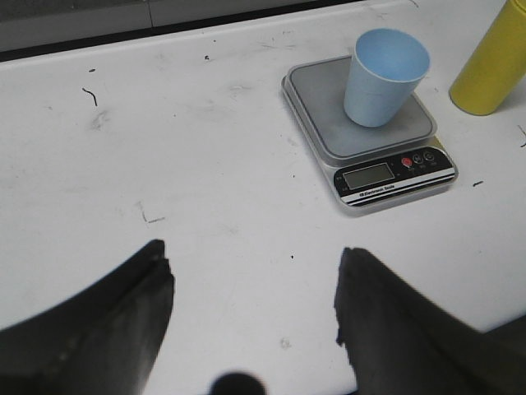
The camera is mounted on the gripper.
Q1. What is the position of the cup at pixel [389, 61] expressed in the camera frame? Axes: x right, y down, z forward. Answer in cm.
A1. (13.6, -12.6, 43.5)

